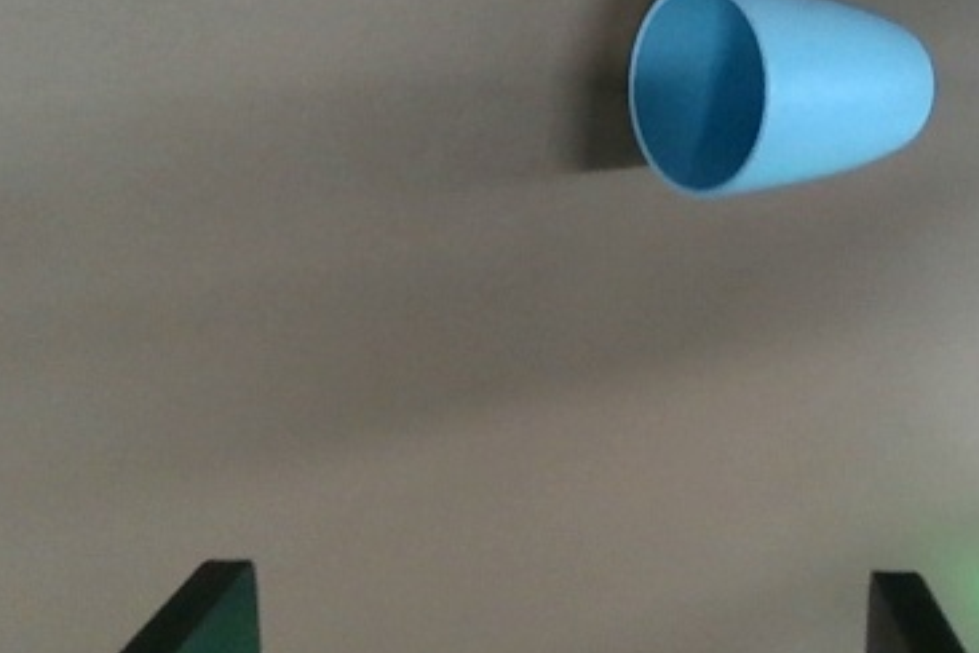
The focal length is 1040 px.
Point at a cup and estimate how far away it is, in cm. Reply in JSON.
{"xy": [843, 103], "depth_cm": 36.9}
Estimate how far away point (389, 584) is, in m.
0.45
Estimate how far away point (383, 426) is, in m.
0.41
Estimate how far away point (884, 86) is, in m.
0.39
